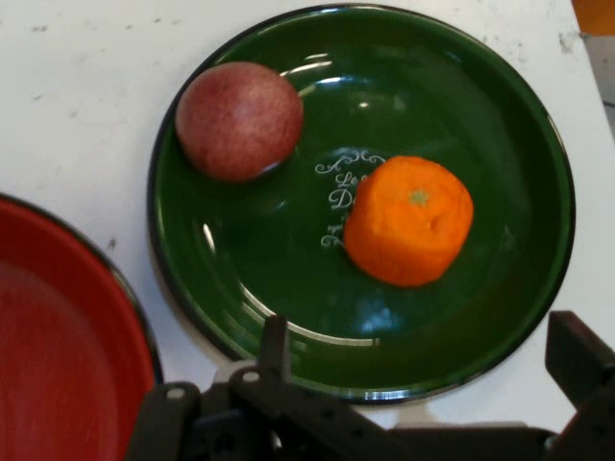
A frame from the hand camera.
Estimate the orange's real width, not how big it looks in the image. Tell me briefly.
Maybe 59 millimetres.

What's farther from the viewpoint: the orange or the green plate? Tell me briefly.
The green plate is further away.

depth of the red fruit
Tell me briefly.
That's 286 millimetres.

